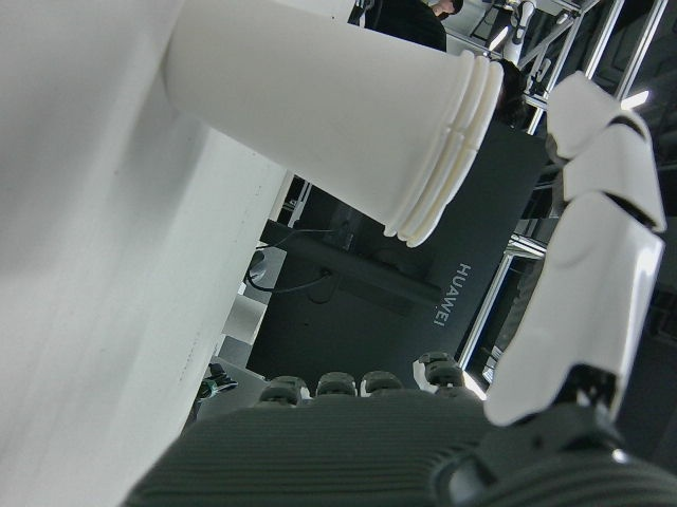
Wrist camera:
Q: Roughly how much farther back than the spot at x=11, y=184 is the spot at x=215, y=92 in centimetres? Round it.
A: 6
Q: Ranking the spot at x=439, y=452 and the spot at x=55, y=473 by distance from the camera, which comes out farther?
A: spot at x=55, y=473
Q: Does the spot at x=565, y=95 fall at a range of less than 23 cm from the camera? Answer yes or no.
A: Yes.
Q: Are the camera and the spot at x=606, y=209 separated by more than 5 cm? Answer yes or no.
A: Yes.
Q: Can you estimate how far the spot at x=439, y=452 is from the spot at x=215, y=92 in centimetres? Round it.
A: 16
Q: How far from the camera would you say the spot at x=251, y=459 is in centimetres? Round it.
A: 8
